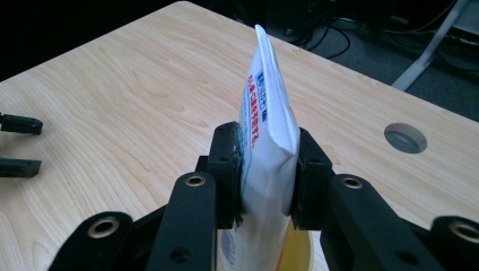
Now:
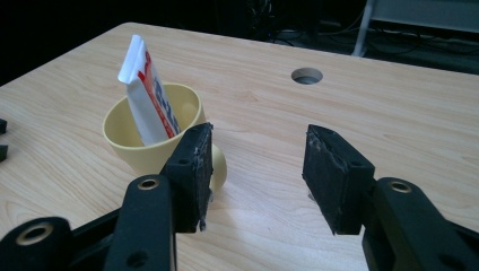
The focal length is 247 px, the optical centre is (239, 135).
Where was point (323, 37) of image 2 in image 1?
[384, 35]
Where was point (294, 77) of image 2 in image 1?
[385, 133]
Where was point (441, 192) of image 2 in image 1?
out of view
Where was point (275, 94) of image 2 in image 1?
[363, 159]
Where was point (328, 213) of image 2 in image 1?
on the gripper
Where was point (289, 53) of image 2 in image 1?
[382, 95]
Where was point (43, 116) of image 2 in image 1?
[81, 120]
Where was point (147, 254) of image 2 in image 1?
on the gripper
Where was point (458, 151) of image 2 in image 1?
out of view
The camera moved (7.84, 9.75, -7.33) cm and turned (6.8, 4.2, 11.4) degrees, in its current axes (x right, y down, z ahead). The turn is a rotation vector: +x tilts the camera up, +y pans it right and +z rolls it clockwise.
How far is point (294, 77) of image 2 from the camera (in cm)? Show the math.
In image 1: (385, 133)
Lens distortion: small
With the camera's turn undone = (385, 133) rotated by (-6.8, -4.2, -11.4) degrees = (361, 136)
Parallax in x = 361 - 294 = 67 px
Pixels from centre = 361 - 239 = 122 px
Depth = (focal length * move right - pixels from centre * move ahead) / parallax = (247 * 7.84 - 122 * (-7.33)) / 67 = (1936.48 - (-894.26)) / 67 = 2830.74 / 67 = 42.2 cm
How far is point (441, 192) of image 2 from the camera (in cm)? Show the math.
In image 1: out of view, so can't triangulate
Depth by eye: about 23.4 cm
